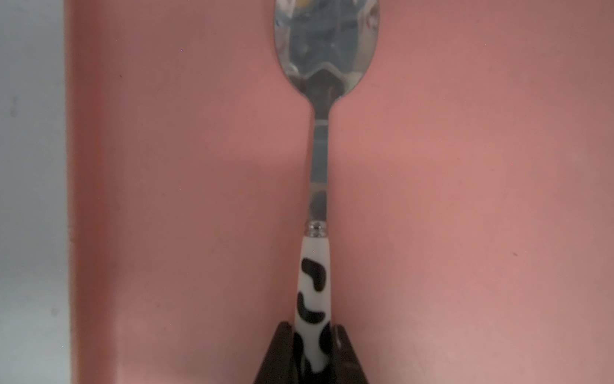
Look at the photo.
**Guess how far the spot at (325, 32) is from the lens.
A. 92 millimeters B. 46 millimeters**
A

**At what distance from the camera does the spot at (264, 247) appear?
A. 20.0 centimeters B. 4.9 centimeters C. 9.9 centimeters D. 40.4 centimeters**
C

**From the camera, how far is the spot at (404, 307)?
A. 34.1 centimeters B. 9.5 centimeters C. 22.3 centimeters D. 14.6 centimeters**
B

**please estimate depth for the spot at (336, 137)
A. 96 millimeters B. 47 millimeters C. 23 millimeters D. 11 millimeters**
A

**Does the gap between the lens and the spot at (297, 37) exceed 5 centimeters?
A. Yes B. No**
A

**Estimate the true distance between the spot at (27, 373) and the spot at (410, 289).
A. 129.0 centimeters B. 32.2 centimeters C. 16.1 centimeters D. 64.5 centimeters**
C

